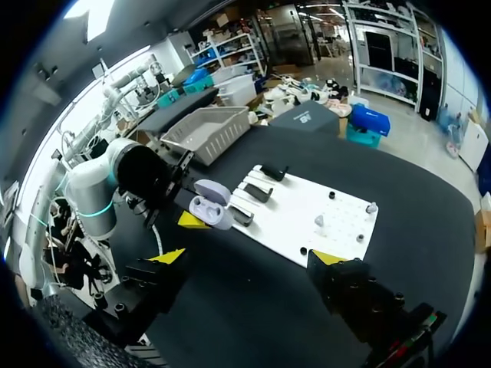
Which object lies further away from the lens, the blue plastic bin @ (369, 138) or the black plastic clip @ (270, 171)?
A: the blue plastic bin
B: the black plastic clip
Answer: A: the blue plastic bin
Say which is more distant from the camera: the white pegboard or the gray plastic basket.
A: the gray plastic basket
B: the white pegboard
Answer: A: the gray plastic basket
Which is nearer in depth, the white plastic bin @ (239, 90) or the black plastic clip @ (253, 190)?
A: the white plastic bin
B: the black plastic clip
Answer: B: the black plastic clip
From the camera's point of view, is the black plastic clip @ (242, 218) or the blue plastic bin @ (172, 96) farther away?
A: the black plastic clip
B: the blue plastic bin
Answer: B: the blue plastic bin
